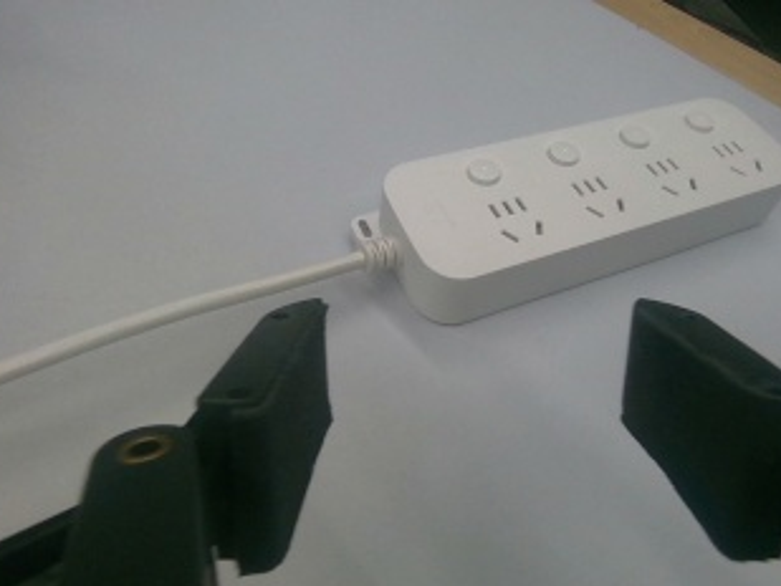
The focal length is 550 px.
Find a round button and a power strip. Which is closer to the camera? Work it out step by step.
Round button: at (564, 155), depth: about 24.2 cm
Power strip: at (516, 218), depth: about 21.9 cm
Comparison: 21.9 < 24.2
Answer: power strip
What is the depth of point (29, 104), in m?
0.28
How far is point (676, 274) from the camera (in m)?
0.26
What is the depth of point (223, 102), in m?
0.29
